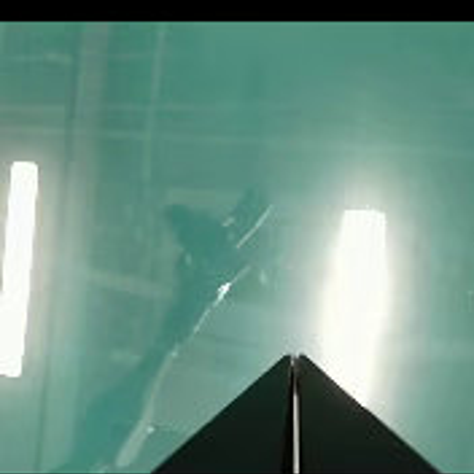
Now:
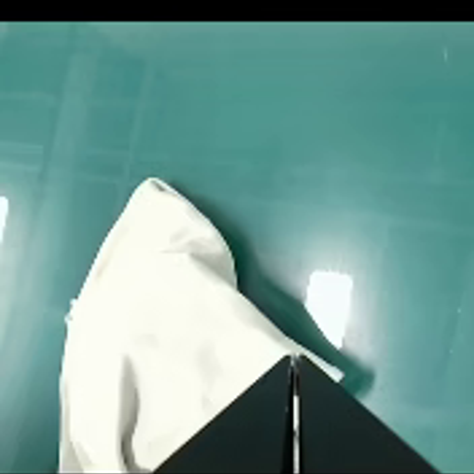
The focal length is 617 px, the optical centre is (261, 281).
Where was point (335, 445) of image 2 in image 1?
on the gripper
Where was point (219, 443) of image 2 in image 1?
on the gripper
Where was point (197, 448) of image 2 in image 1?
on the gripper
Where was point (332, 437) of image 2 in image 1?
on the gripper
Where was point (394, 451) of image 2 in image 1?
on the gripper
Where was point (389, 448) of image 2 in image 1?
on the gripper
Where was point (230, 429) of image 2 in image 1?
on the gripper
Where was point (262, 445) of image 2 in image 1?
on the gripper
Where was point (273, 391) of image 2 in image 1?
on the gripper
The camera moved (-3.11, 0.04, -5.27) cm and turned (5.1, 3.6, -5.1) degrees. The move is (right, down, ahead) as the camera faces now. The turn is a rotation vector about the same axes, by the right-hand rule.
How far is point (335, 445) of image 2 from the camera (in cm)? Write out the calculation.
In image 1: it moves with the camera, so can't triangulate
Estimated depth ≈ 11.7 cm
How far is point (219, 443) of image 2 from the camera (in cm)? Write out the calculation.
In image 1: it moves with the camera, so can't triangulate
Estimated depth ≈ 11.5 cm
